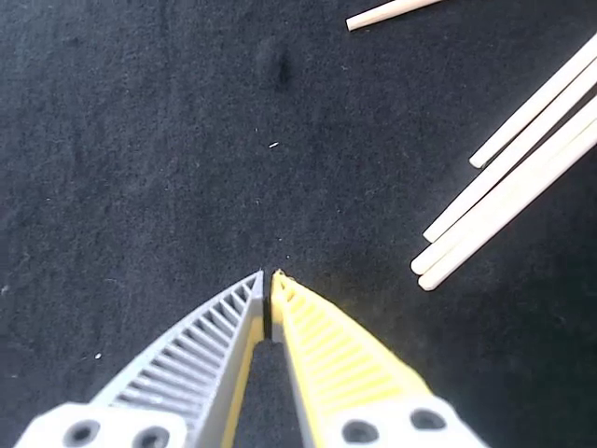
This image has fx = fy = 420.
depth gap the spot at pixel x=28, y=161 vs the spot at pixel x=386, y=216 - 5.7 cm.
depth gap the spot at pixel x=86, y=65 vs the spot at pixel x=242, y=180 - 4.4 cm.
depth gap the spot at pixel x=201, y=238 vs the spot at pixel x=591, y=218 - 3.7 cm.
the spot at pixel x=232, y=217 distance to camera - 17.2 cm.
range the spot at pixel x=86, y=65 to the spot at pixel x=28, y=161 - 5.6 cm.
